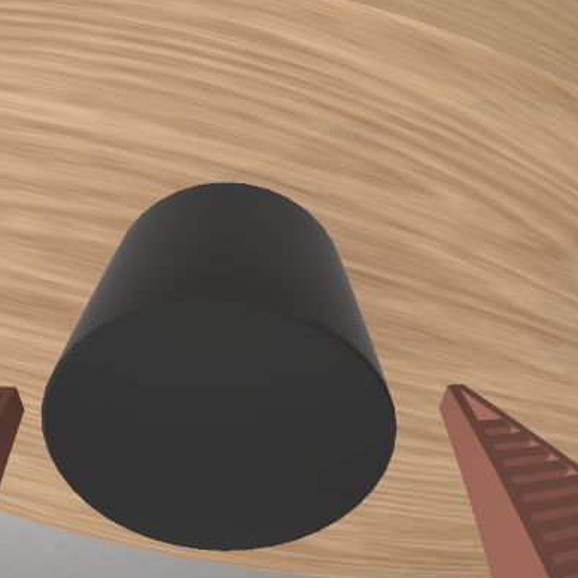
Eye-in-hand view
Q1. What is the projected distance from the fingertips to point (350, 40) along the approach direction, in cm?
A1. ~3.4 centimetres

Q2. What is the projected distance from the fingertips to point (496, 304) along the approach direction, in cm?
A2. ~3.0 centimetres

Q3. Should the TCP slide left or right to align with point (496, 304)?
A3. right

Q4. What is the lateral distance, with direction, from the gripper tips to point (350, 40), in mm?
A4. 23 millimetres to the right

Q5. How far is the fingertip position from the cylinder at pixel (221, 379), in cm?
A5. ~2.8 centimetres

